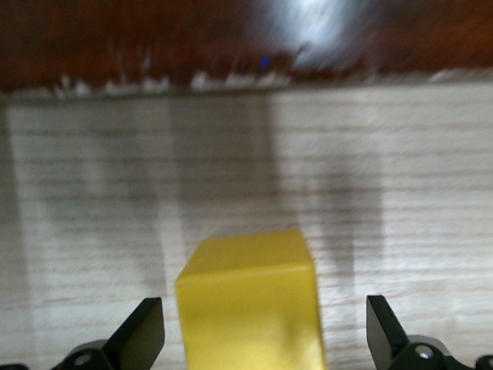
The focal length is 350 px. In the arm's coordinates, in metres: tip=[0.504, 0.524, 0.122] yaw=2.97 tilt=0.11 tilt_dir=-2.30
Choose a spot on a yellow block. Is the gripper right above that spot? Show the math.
Yellow block: at (246, 290)
Going straight down, the gripper lands at: (265, 302)
Gap right in the image ≈ -0.005 m
Gap up in the image ≈ 0.024 m
Image right, in the arm's axes = (cos(yaw), sin(yaw)) = (cos(2.97), sin(2.97)) = (-0.985, 0.171)
Image up, in the arm's axes = (-sin(yaw), cos(yaw)) = (-0.171, -0.985)
Move = gap right · image right + gap up · image up = -0.005 · (-0.985, 0.171) + 0.024 · (-0.171, -0.985) = (0.001, -0.024) m
New position = tip + move = (0.504, 0.524) + (0.001, -0.024) = (0.505, 0.500) m
Length of the move = √(0.001² + (-0.024)²) = 0.024 m
Lined up (within 0.02 m)? 0.024 ≥ 0.02, so no
